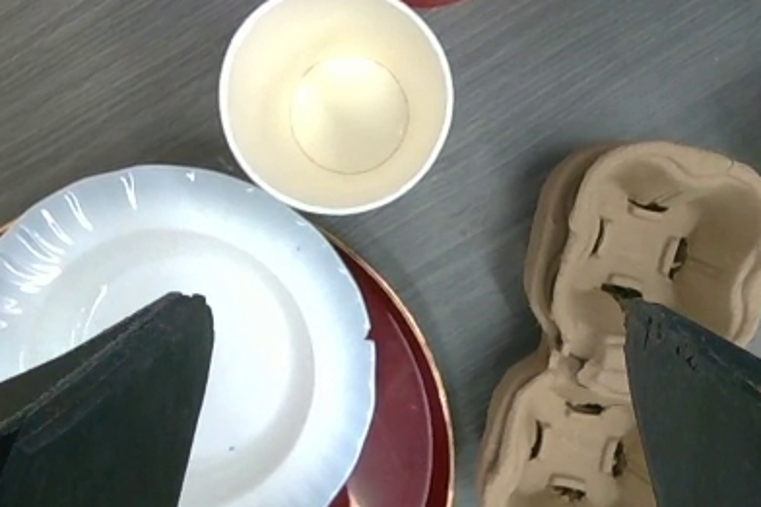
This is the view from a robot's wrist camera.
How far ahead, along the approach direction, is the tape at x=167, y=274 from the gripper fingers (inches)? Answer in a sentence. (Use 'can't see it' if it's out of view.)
can't see it
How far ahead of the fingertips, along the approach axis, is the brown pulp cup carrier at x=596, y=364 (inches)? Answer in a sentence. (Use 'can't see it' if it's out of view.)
In the pointing direction, the distance still to close between the jaws and the brown pulp cup carrier at x=596, y=364 is 3.5 inches.
